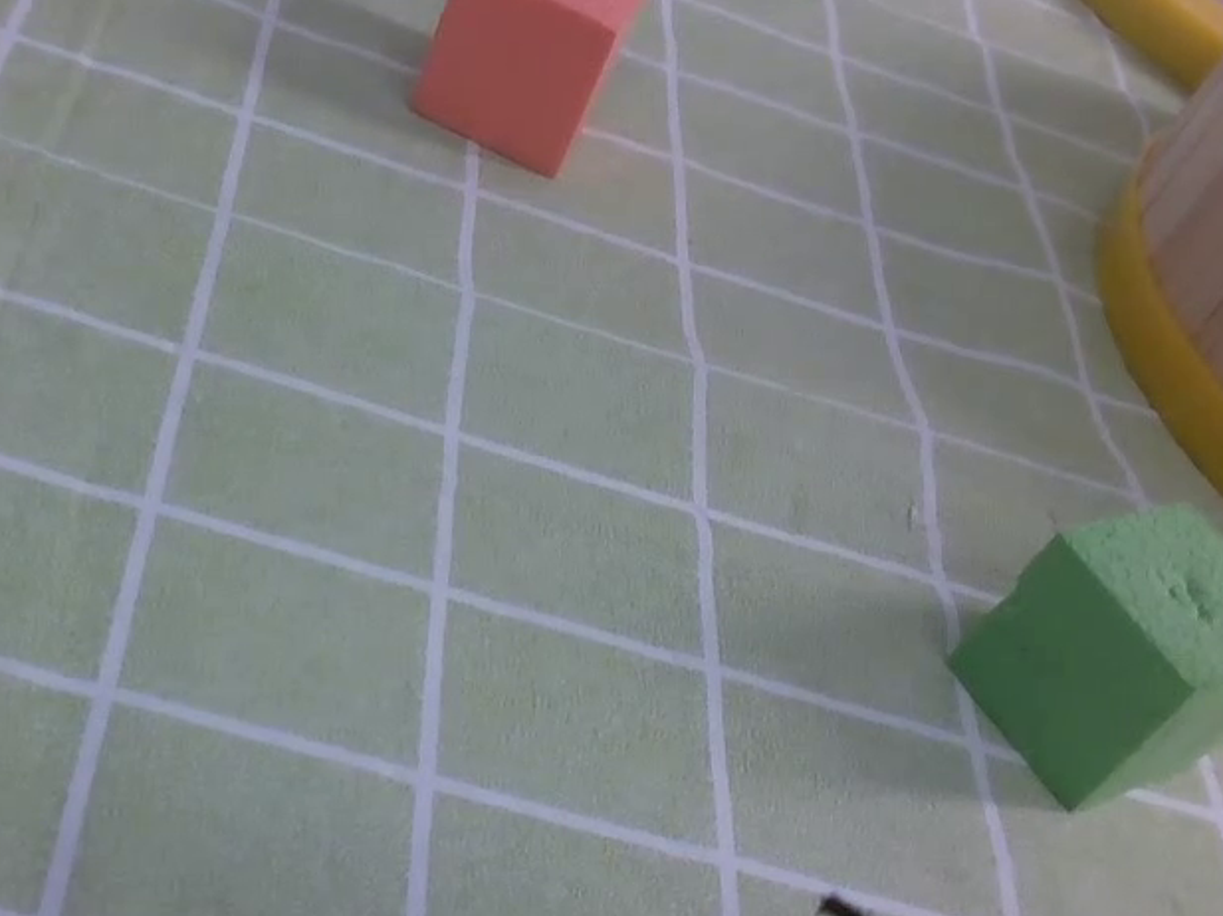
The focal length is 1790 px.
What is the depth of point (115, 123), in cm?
34.5
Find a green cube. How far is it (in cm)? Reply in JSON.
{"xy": [1136, 641], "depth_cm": 28.4}
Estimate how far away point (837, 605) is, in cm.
31.8
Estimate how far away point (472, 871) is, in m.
0.252
